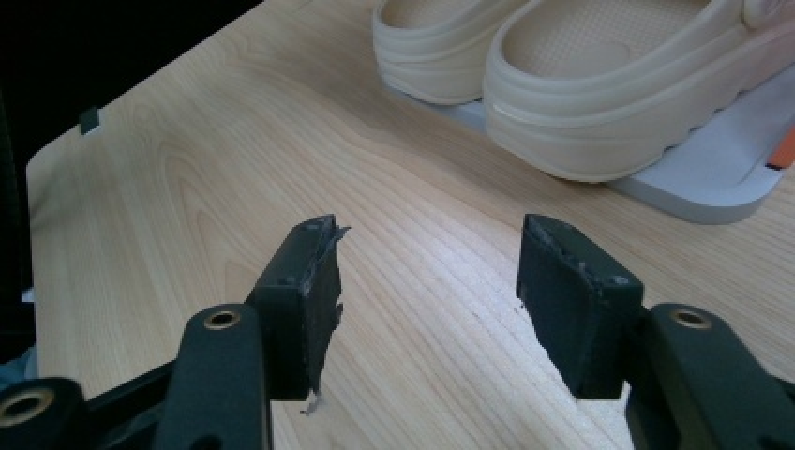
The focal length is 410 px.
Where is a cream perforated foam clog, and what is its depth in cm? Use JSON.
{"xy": [614, 72], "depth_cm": 14.9}
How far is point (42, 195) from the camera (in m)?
0.37
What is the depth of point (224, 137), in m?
0.33
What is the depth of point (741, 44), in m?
0.16
